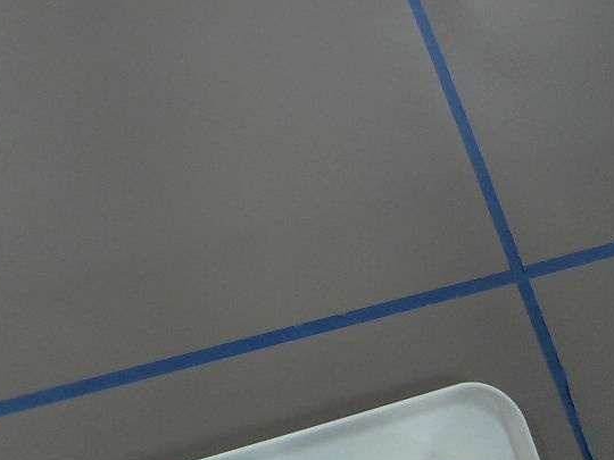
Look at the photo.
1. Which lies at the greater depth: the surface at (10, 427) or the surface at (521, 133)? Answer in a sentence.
Of the surface at (10, 427) and the surface at (521, 133), the camera is farther from the surface at (521, 133).
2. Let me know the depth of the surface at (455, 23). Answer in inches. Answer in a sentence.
The distance from the camera to the surface at (455, 23) is 17.7 inches.
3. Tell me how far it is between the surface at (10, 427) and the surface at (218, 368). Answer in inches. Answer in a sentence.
Taking depth into account, the surface at (10, 427) and the surface at (218, 368) are 5.6 inches apart.
